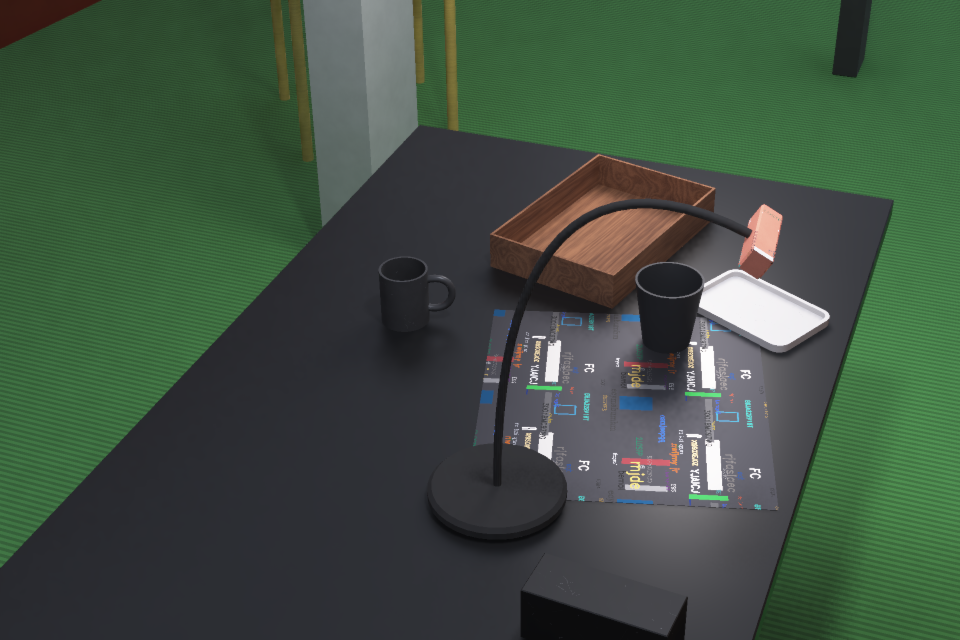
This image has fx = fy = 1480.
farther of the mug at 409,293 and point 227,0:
point 227,0
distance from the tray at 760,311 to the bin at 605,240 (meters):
0.3
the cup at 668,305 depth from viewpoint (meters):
1.9
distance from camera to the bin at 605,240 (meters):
2.2
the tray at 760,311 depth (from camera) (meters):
2.0
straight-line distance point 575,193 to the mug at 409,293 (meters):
0.4
